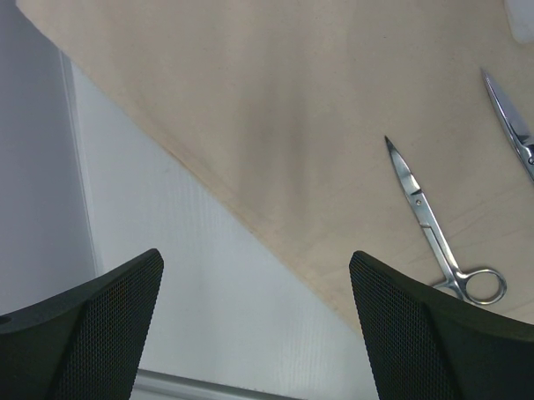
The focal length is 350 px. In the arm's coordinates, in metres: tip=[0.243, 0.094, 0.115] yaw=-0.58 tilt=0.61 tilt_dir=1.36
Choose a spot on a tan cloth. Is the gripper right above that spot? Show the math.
Tan cloth: at (274, 96)
Spot straight below the gripper: (292, 203)
Offset right in the picture ~ -0.013 m
Offset up in the picture ~ 0.071 m
Picture right, in the arm's axes = (cos(yaw), sin(yaw)) = (cos(-0.58), sin(-0.58)) = (0.836, -0.548)
Picture up, in the arm's axes = (-sin(yaw), cos(yaw)) = (0.548, 0.836)
Move = offset right * picture right + offset up * picture up = -0.013 * (0.836, -0.548) + 0.071 * (0.548, 0.836) = (0.028, 0.066) m
New position = tip + move = (0.243, 0.094) + (0.028, 0.066) = (0.271, 0.160) m
Length of the move = sqrt(0.028**2 + 0.066**2) = 0.072 m
Lined up (within 0.02 m)? 0.072 >= 0.02, so no
